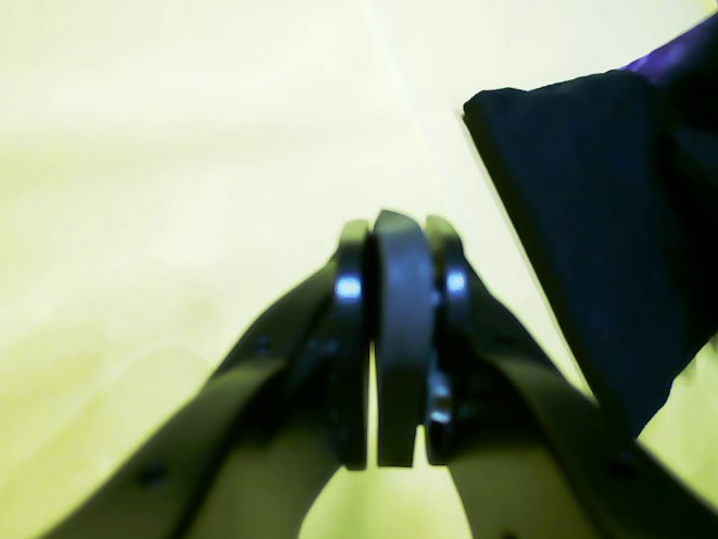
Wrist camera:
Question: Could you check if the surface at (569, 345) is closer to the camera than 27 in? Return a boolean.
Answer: true

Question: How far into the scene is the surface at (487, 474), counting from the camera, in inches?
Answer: 3.3 in

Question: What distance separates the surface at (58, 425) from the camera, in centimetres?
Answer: 14.0 cm

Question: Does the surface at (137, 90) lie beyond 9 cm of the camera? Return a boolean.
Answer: true

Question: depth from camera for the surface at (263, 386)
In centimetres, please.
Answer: 7.9 cm

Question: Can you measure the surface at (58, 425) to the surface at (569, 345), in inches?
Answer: 8.6 in

